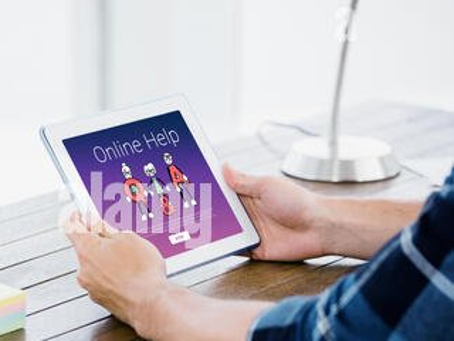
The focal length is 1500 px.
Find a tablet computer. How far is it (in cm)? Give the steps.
Position in the image: (152, 181)
Opposite edges: (58, 124), (254, 246)
Apparent span = √((254 - 58)² + (246 - 124)²) = 231 px
Actual span ≈ 24.9 cm
Distance from the camera = focal length × actual span / apparent span = 1500 × 24.9 / 231 = 161.7 cm
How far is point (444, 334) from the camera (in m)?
1.233
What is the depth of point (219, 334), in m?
1.344
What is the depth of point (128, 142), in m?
1.625
